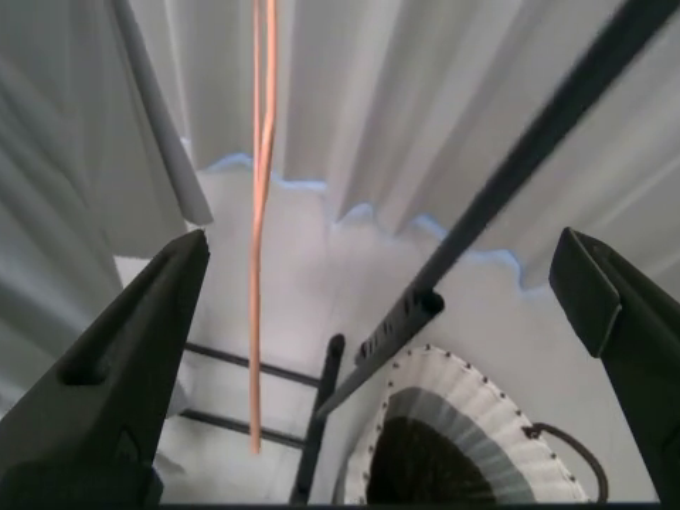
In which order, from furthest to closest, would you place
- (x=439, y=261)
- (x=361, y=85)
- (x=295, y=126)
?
(x=295, y=126), (x=361, y=85), (x=439, y=261)

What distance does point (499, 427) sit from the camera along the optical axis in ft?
2.488

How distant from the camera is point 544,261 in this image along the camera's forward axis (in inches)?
50.08

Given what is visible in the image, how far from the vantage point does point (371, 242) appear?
4.305 feet

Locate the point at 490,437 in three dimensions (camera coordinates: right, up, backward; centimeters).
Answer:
(26.7, -32.2, -79.9)

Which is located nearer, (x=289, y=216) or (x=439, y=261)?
(x=439, y=261)

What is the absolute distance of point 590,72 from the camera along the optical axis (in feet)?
0.700

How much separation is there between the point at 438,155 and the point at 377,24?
1.015 feet

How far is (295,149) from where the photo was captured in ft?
4.067

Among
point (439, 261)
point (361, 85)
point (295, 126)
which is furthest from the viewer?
point (295, 126)

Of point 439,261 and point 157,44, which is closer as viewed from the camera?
point 439,261

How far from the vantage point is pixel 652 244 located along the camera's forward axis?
41.88 inches

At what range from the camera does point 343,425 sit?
42.24 inches

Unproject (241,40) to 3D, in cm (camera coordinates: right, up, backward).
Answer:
(-21.9, 47.6, -101.0)

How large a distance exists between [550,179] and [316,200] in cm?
63.4

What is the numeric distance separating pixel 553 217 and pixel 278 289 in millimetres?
735

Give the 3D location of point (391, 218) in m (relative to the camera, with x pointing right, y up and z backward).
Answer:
(0.141, 0.099, -1.252)

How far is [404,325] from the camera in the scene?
1.546ft

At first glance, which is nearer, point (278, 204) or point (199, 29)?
point (199, 29)

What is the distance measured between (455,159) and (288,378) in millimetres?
657

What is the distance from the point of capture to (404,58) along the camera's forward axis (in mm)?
874

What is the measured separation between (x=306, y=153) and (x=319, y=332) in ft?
1.588

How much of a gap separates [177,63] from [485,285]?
100.0 cm
